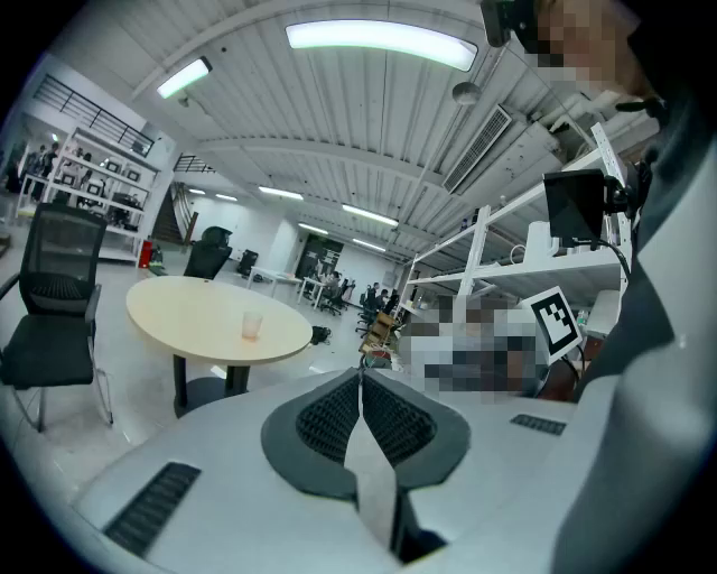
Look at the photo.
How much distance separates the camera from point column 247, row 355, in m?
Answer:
0.496
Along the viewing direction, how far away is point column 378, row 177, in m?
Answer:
2.665
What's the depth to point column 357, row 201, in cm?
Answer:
376.4
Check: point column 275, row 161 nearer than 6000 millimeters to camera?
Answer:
yep
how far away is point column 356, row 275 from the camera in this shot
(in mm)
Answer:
5180
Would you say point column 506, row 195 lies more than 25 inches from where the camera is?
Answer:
yep
